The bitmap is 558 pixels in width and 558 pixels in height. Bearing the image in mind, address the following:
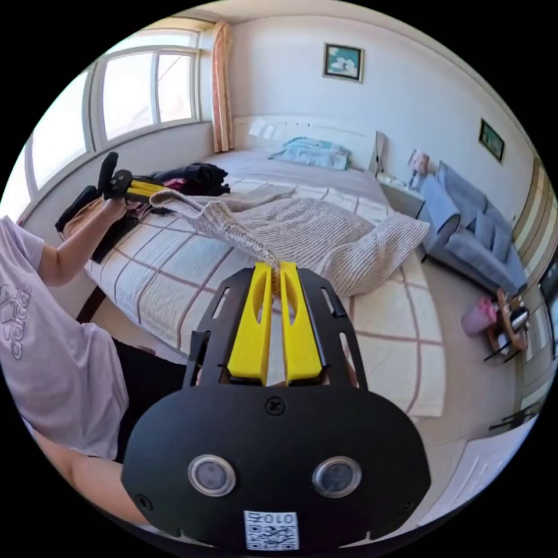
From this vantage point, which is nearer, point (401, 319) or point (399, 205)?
point (401, 319)

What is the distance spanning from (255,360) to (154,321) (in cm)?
41.9

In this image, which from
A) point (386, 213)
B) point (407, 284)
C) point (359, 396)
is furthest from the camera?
point (386, 213)

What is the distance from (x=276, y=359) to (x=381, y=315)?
260mm

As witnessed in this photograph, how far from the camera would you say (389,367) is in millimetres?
257

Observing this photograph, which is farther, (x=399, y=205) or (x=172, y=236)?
(x=399, y=205)

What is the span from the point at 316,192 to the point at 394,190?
1350 mm

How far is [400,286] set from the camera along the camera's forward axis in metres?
0.397

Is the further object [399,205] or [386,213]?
[399,205]

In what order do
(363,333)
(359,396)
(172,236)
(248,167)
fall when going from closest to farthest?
(359,396), (363,333), (172,236), (248,167)

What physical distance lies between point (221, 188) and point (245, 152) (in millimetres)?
1579

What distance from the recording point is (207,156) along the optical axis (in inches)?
63.81

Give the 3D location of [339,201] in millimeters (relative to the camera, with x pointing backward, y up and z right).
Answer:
(-756, 430, 316)

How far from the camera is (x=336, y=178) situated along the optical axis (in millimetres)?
1077

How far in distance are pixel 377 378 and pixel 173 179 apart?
881 mm

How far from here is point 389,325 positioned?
315 millimetres

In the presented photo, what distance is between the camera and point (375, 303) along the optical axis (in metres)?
0.358

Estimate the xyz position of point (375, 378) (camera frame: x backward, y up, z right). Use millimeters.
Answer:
(-249, -182, 187)

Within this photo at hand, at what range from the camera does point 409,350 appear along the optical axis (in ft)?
0.890

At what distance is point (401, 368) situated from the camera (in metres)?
0.251

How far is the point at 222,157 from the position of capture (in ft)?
4.964

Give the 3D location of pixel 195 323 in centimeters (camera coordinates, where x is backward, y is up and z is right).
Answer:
(-32.7, -8.7, -18.6)

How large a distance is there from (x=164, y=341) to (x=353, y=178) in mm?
1624
